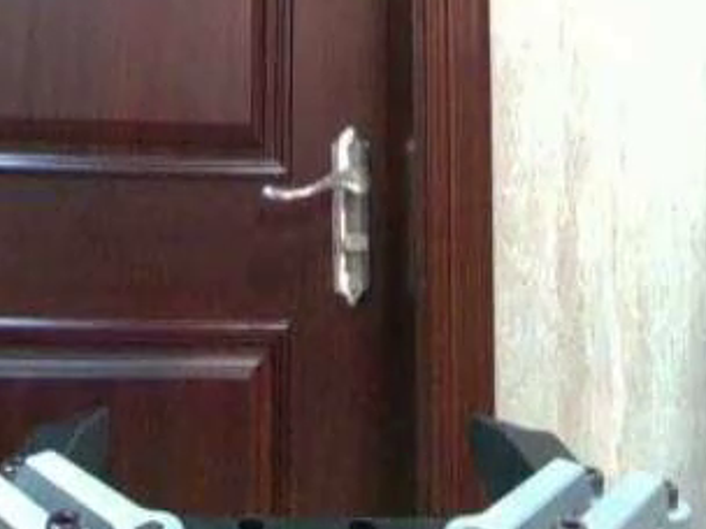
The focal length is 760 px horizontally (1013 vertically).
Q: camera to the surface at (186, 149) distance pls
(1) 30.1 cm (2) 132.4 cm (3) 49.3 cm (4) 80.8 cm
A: (4) 80.8 cm
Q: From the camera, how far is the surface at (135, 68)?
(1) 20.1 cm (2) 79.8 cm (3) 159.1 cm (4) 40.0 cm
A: (2) 79.8 cm
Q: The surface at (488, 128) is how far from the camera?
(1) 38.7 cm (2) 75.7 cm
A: (2) 75.7 cm
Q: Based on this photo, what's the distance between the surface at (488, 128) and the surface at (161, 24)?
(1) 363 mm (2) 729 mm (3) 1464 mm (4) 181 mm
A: (1) 363 mm
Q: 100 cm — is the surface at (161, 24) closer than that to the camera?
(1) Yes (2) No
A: (1) Yes
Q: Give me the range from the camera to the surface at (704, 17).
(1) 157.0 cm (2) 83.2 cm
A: (2) 83.2 cm
